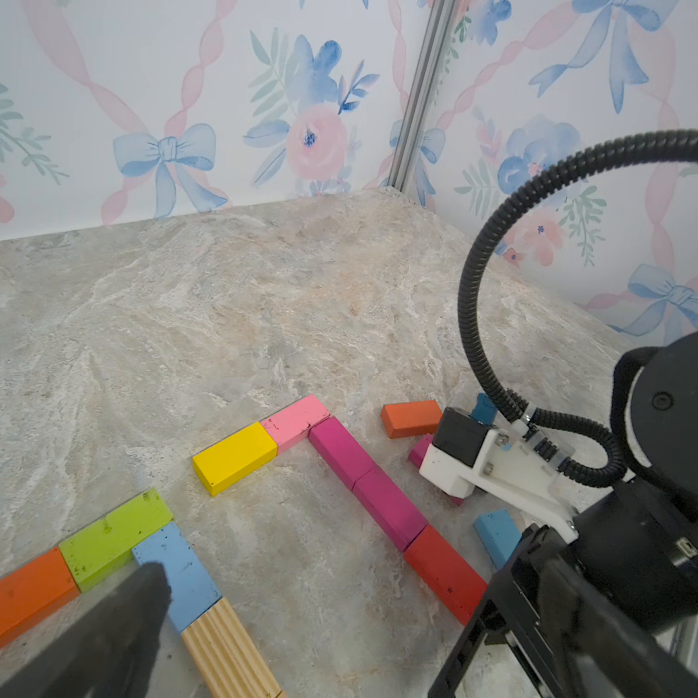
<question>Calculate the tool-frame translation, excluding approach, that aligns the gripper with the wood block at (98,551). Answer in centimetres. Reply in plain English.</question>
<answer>To center the wood block at (98,551) on the tool axis, the gripper moves 15.8 cm to the left and 12.1 cm down.</answer>
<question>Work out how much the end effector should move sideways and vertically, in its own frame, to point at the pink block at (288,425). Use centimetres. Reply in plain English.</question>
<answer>To line the gripper up with the pink block at (288,425) in its own frame, it should move 5.8 cm to the left and 11.5 cm down.</answer>
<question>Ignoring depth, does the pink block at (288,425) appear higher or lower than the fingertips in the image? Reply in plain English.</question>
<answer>In the image, the pink block at (288,425) appears higher than the fingertips.</answer>
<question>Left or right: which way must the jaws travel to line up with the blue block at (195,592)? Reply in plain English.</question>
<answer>That's left.</answer>
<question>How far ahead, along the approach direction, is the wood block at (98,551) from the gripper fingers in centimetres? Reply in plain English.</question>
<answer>The wood block at (98,551): 10.1 cm.</answer>
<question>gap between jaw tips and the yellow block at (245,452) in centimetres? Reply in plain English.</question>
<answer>23.1 cm.</answer>
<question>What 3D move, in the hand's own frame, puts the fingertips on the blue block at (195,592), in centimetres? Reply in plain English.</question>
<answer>In the end effector's own frame, reaching the blue block at (195,592) takes a move of 9.7 cm to the left, 13.8 cm down and 8.8 cm forward.</answer>
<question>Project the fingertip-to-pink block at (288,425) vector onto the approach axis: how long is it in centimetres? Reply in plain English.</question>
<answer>21.2 cm.</answer>
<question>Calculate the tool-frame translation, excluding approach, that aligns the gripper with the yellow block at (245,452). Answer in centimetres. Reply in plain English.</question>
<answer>Move 8.7 cm to the left and 11.5 cm down.</answer>
